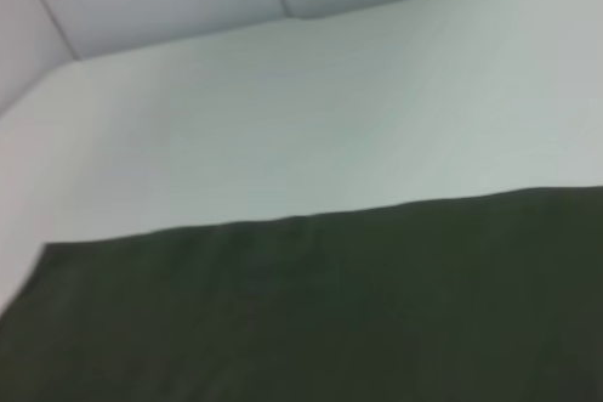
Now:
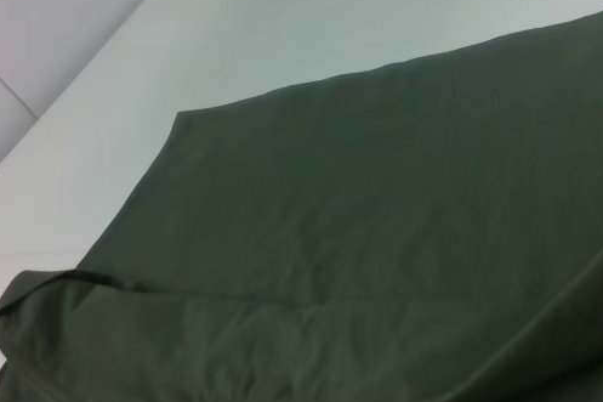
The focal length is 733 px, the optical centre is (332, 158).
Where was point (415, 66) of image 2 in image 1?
[321, 221]
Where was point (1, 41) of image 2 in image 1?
out of view
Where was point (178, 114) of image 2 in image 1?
[45, 245]
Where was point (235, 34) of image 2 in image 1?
[121, 155]
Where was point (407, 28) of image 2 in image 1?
[312, 176]
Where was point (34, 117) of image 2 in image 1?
out of view
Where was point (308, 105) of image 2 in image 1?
[200, 252]
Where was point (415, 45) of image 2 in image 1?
[321, 197]
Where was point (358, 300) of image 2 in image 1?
out of view
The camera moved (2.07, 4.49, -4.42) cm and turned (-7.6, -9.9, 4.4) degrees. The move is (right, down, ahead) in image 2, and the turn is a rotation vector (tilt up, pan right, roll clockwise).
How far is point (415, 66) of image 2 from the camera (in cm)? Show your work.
Match in image 1: (321, 221)
Lens distortion: small
With the camera's turn undone = (321, 221) rotated by (7.6, 9.9, -4.4) degrees = (450, 119)
Parallax in y = 119 - 66 = 53 px
Pixels from centre = 119 - 158 = -39 px
Depth = (focal length * move down - pixels from centre * move ahead) / parallax = (733 * 4.49 - (-39) * (-4.42)) / 53 = (3291.17 - 172.38) / 53 = 3118.79 / 53 = 58.8 cm
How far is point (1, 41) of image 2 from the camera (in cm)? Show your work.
Match in image 1: out of view, so can't triangulate
Depth by eye ~ 94.4 cm
